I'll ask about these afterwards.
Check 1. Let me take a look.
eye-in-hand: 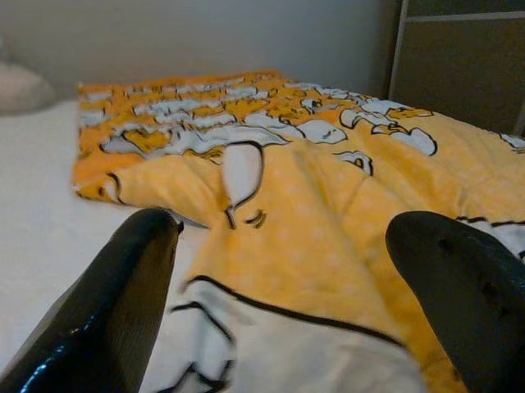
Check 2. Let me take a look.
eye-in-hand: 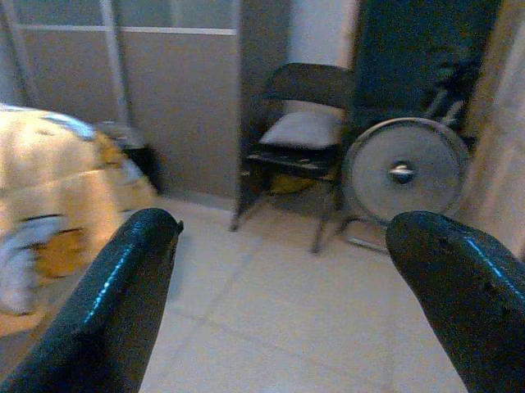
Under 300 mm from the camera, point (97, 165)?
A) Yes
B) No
B
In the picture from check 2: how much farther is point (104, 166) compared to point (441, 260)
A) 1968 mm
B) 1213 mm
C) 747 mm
C
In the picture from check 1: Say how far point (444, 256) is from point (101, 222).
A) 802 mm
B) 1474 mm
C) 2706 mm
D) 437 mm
D
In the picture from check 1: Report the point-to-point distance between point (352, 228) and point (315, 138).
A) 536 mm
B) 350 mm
B
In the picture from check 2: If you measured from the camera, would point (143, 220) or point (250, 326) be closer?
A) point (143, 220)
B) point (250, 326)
A
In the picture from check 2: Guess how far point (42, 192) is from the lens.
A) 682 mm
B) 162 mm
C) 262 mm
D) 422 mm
A
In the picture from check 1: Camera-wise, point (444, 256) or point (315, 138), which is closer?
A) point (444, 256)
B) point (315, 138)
A
